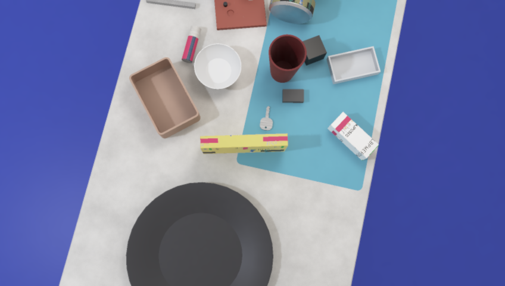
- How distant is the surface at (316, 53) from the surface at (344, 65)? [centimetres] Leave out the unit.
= 7.1
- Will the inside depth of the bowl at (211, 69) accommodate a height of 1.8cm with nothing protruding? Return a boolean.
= true
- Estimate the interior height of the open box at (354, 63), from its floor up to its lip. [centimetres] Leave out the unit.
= 1.6
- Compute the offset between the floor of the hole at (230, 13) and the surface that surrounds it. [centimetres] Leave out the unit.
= 0.4
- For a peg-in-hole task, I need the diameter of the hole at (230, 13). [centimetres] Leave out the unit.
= 1.4
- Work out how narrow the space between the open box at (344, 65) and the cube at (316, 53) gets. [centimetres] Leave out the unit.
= 0.6
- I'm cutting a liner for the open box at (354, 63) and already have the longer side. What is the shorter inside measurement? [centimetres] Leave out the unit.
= 4.7
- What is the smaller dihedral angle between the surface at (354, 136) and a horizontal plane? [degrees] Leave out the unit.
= 0
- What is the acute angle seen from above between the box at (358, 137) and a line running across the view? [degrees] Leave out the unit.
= 44
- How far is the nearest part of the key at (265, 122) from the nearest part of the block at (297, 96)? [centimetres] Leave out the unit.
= 2.6
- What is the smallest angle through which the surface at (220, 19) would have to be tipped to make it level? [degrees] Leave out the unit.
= 0
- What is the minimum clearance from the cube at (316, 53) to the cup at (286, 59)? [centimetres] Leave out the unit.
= 2.1
